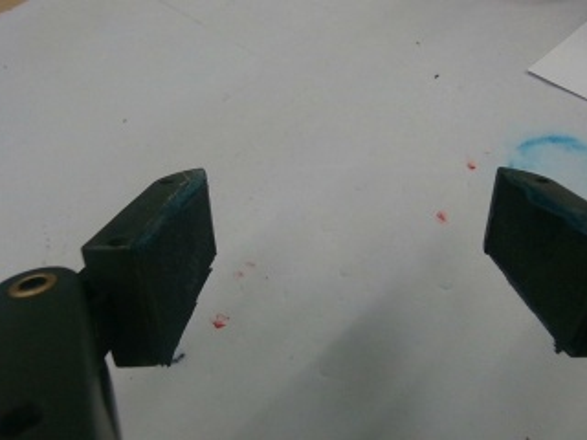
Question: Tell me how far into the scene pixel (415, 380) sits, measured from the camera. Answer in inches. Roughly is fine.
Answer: From the viewpoint of this photo, pixel (415, 380) is 5 inches away.

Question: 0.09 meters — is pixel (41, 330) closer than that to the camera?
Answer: yes

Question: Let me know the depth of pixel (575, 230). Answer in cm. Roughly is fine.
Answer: Pixel (575, 230) has a depth from the camera of 7 centimeters.

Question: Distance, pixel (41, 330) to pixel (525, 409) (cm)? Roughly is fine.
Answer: The segment joining pixel (41, 330) and pixel (525, 409) has a length of 12 centimeters.

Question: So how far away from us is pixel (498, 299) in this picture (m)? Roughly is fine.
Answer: The estimated depth of pixel (498, 299) from the camera is 0.13 meters.

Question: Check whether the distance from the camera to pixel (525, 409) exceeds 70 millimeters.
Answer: yes

